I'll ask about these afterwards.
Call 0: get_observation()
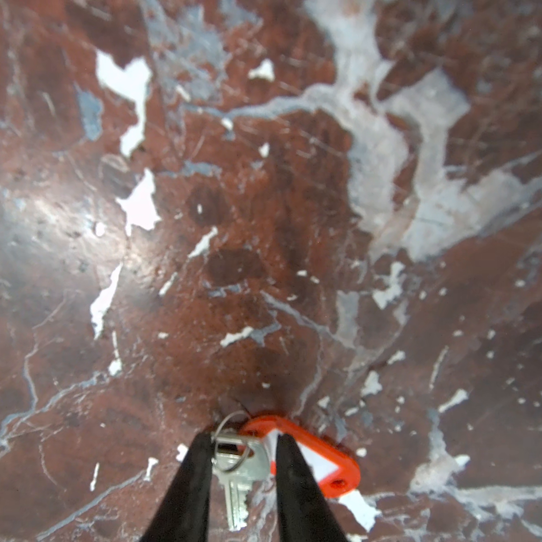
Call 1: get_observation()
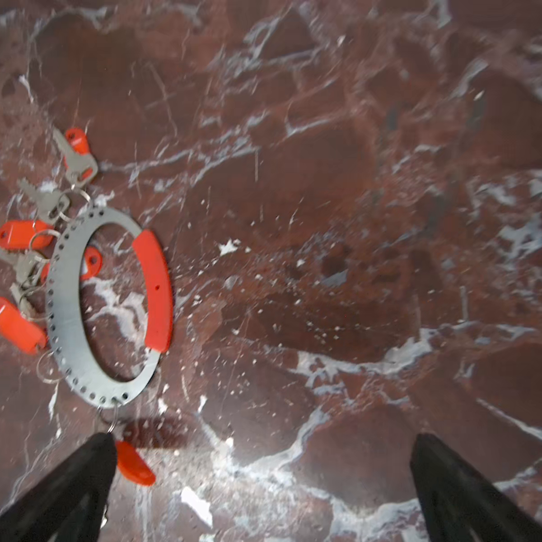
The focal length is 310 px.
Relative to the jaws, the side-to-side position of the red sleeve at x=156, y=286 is 7.0 cm to the left.
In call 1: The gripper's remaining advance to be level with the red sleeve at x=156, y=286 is 12.8 cm.
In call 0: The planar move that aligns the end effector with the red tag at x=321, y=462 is 2.9 cm to the right and 1.3 cm down.
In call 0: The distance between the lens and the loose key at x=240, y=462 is 10.0 cm.
